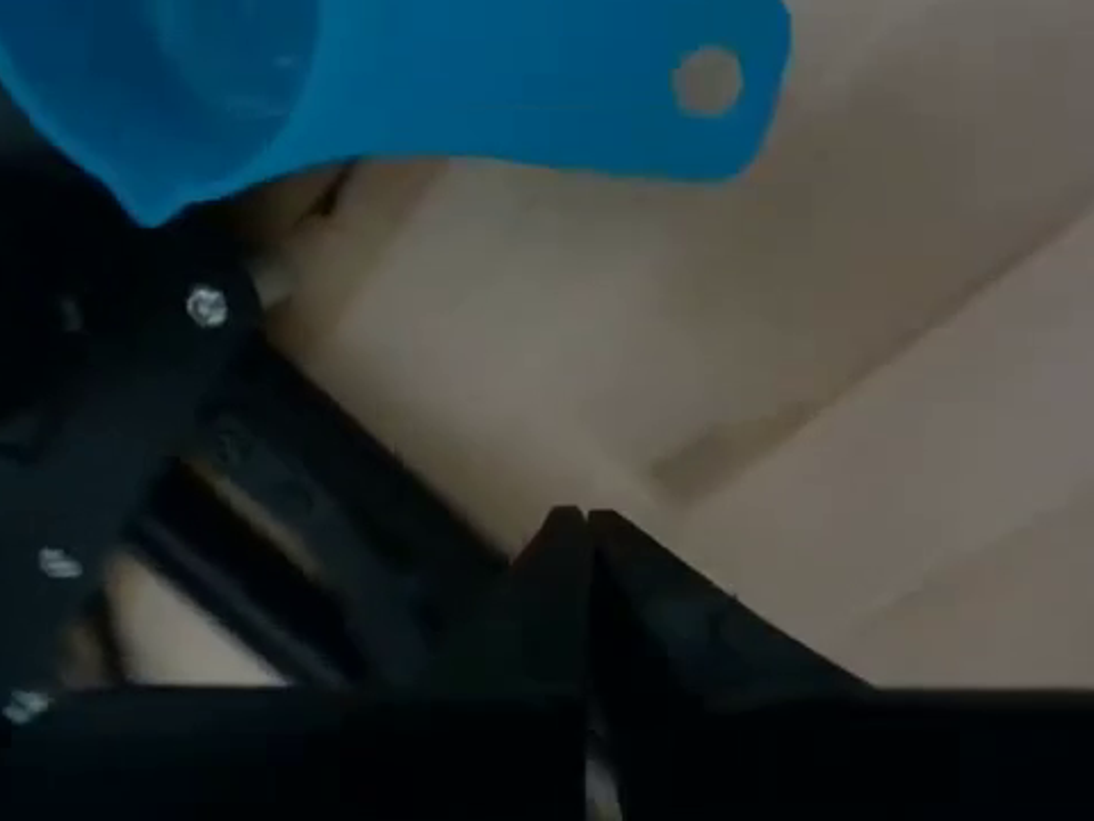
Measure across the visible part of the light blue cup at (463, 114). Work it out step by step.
True size ≈ 12.8 cm
Edges: (26, 114), (773, 114)
Apparent size = 773 − 26 = 747 px
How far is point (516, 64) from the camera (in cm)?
11.1
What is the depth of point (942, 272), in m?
0.139
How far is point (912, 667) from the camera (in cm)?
17.7
